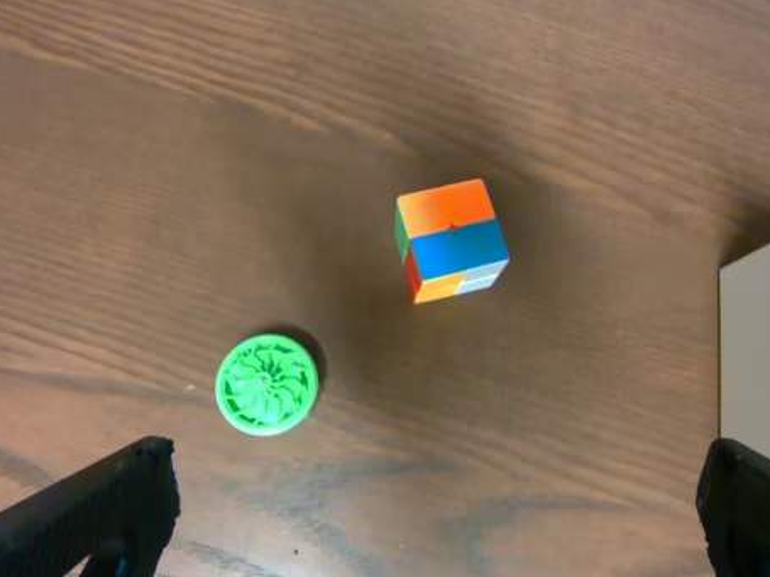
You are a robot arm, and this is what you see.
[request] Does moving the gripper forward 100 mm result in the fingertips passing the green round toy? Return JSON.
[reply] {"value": false}
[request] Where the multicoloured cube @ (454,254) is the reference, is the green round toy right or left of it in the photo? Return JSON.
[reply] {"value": "left"}
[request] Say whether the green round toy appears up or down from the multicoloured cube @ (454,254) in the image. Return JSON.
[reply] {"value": "down"}
